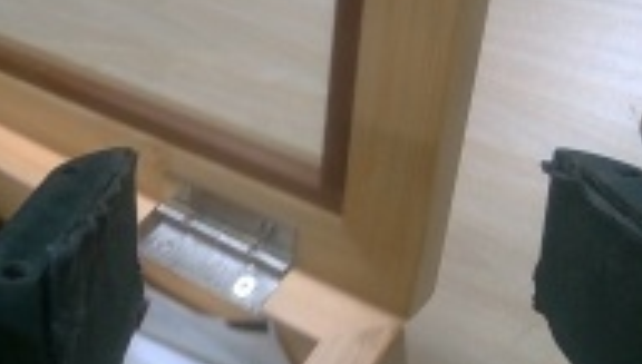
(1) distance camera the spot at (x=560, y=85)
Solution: 0.295 m
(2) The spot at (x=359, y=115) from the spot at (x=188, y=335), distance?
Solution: 0.069 m
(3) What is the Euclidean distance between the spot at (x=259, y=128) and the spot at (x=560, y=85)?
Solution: 0.177 m
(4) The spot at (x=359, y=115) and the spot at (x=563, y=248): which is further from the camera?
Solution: The spot at (x=359, y=115)
